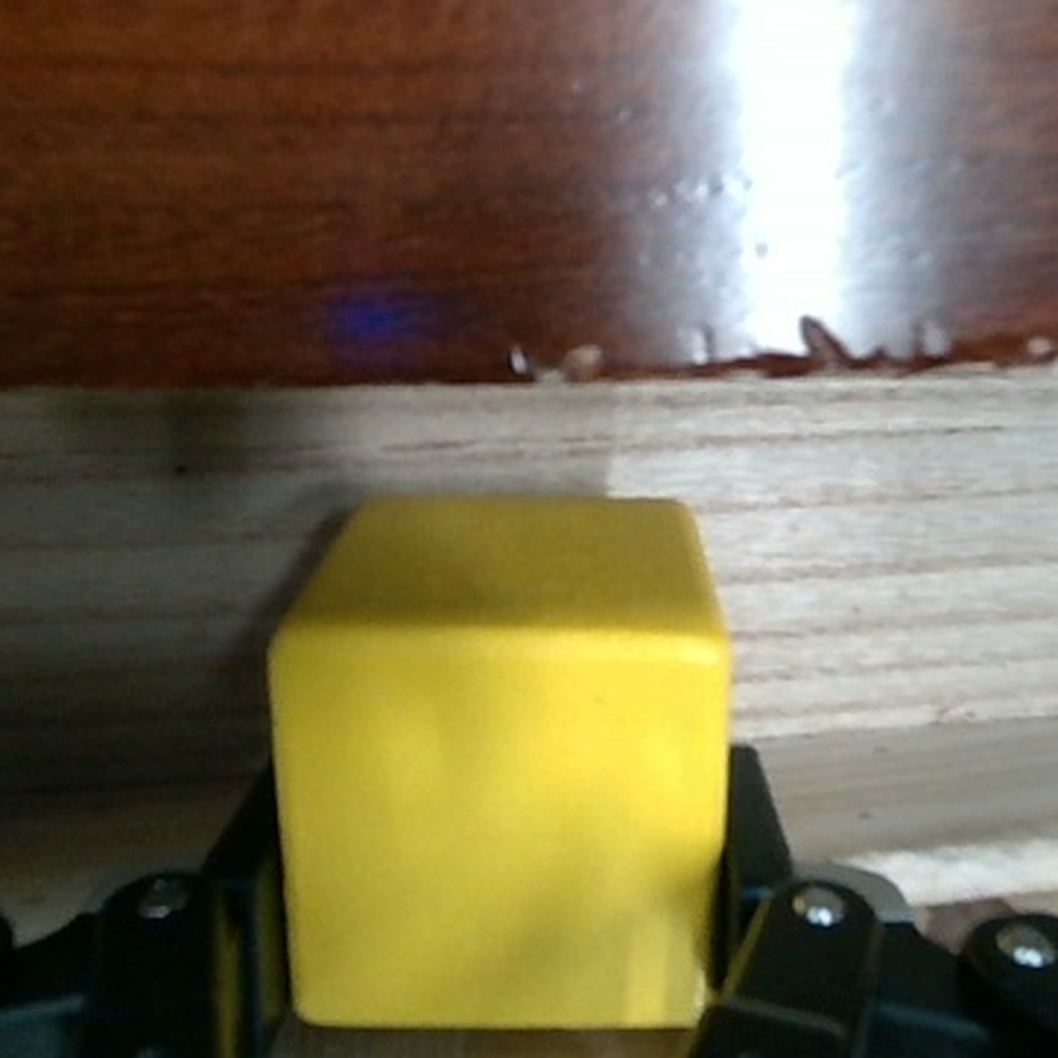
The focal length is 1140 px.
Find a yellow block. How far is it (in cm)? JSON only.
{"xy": [498, 670], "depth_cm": 11.9}
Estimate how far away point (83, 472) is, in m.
0.178
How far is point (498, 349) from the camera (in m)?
0.098
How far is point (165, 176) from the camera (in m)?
0.092
